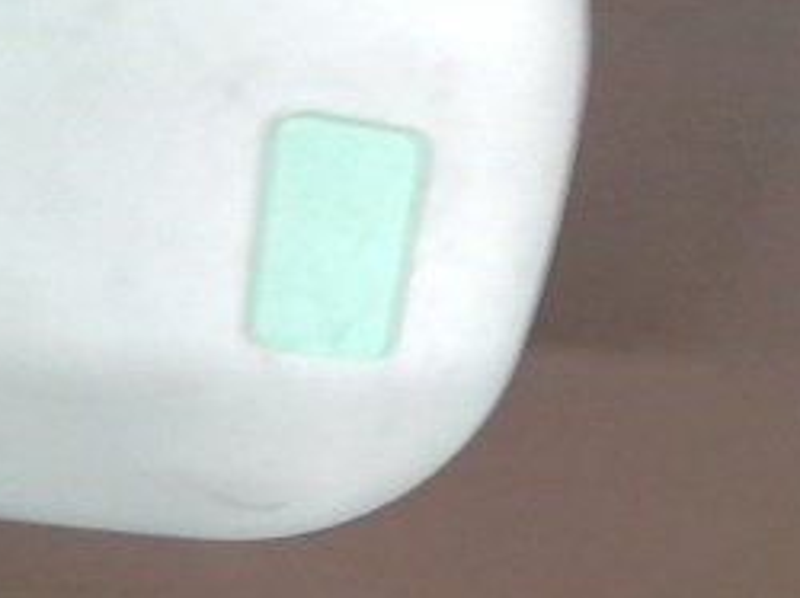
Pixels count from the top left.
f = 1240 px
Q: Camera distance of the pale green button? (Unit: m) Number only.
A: 0.204
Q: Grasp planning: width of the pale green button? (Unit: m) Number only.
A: 0.026
